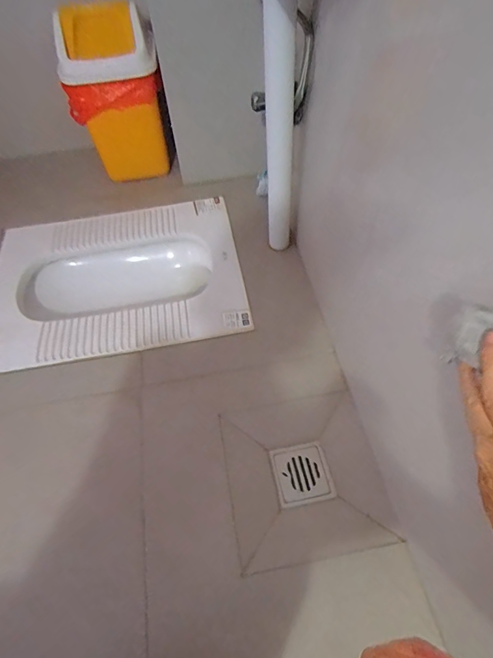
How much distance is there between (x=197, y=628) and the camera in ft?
1.763

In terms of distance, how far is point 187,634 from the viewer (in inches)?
21.00

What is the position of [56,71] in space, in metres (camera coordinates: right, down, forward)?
(-0.472, -0.640, 0.919)

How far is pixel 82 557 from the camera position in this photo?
593mm

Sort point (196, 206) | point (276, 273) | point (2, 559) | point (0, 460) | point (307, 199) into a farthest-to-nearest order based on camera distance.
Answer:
point (196, 206) > point (276, 273) > point (307, 199) > point (0, 460) > point (2, 559)

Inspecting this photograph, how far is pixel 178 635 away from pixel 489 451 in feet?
1.658

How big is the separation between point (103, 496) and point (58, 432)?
0.502ft

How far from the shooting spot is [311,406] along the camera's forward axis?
0.712 m

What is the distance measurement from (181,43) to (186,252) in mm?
480

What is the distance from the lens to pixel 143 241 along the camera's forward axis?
100.2cm

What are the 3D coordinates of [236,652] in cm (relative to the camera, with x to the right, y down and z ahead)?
(-1.4, 44.8, 52.8)

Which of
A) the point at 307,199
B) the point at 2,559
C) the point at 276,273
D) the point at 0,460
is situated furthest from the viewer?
the point at 276,273

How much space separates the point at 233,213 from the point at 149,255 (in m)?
0.258

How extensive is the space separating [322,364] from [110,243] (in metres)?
0.648

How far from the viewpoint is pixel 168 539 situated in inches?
23.67

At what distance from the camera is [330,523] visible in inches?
23.68

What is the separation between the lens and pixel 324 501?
0.624 metres

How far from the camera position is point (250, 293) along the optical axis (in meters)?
0.867

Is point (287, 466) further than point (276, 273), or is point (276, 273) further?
point (276, 273)

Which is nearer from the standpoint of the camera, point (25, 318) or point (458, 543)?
point (458, 543)

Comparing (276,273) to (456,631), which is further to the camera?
(276,273)

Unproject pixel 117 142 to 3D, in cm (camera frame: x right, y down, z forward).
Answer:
(-35.7, -51.5, 102.5)

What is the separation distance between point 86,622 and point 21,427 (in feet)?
1.143
